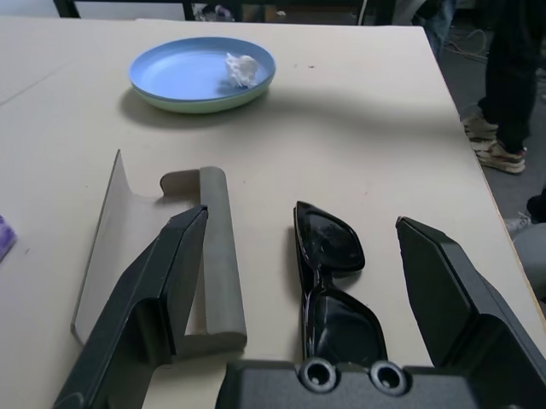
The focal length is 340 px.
[request] Relative to the camera, is the point at (165, 373) farther off than the pale green plate @ (200, 105)?
[reply] Nope
[request] The point at (161, 290) closer than the point at (257, 203)?
[reply] Yep
[request] Work out how far the point at (287, 360) is from the camera's viewpoint. Report lengths in cm.
[reply] 20 cm
[request] Please report the distance between the lens and the point at (436, 112). Report lengths in cm.
[reply] 41 cm
